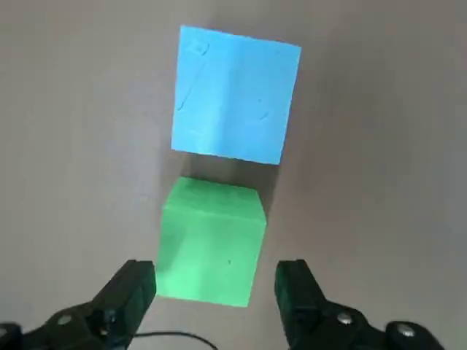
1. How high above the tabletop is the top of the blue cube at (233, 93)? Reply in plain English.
Measured up from the tabletop, the highest point of the blue cube at (233, 93) is at 6 cm.
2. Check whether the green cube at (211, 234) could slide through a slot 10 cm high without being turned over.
yes
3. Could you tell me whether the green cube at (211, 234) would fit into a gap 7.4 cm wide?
yes
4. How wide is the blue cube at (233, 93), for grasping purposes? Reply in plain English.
The breadth of the blue cube at (233, 93) is about 6 cm.
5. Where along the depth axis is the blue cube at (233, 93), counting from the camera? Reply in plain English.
Seen from the camera, the blue cube at (233, 93) lies at a depth of 14 cm.
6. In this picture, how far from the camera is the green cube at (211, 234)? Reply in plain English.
Relative to the camera, the green cube at (211, 234) sits at a depth of 16 cm.
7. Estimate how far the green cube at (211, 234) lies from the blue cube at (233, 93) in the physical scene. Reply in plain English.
Between the blue cube at (233, 93) and the green cube at (211, 234), the distance is 8 cm.
